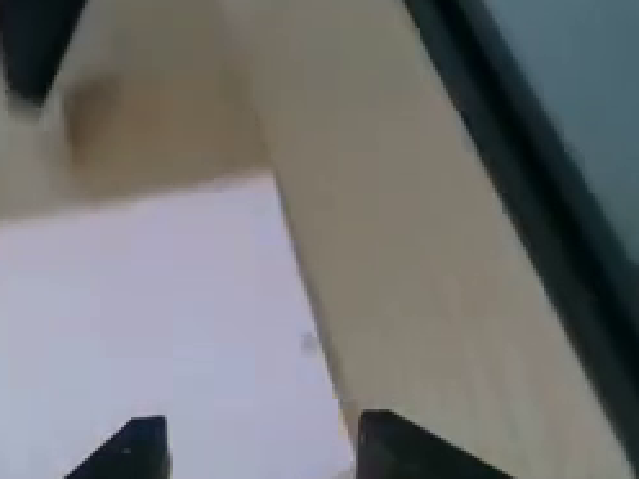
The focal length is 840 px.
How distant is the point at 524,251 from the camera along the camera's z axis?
0.179 m

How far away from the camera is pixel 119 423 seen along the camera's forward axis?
15.7cm

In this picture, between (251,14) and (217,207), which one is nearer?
(217,207)

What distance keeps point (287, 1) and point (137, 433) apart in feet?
0.501

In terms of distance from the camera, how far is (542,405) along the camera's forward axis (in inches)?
6.32

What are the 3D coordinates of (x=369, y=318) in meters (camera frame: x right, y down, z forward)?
(0.009, 0.016, 0.170)

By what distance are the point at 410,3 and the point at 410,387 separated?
0.345 feet

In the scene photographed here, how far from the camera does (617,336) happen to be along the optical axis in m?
0.169

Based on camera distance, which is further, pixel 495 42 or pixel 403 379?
pixel 495 42

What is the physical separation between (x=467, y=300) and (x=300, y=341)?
0.112 feet

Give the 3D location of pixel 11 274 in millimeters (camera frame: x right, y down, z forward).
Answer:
(-68, 7, 176)

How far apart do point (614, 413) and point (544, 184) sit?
5.2cm

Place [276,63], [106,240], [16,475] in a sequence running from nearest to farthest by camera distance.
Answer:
[16,475], [106,240], [276,63]

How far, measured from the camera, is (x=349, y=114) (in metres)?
0.200

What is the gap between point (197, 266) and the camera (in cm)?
17.6

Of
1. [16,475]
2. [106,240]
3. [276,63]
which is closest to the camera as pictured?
[16,475]

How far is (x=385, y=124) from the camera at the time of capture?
0.198 meters

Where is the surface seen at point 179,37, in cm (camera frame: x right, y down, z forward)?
(-3.7, -5.2, 21.5)

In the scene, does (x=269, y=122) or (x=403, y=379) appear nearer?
(x=403, y=379)

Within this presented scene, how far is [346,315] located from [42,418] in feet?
0.211

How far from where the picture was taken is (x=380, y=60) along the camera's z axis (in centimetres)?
20.9

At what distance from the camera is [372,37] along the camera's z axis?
0.214 meters

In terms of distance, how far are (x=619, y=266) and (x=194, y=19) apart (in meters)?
0.119
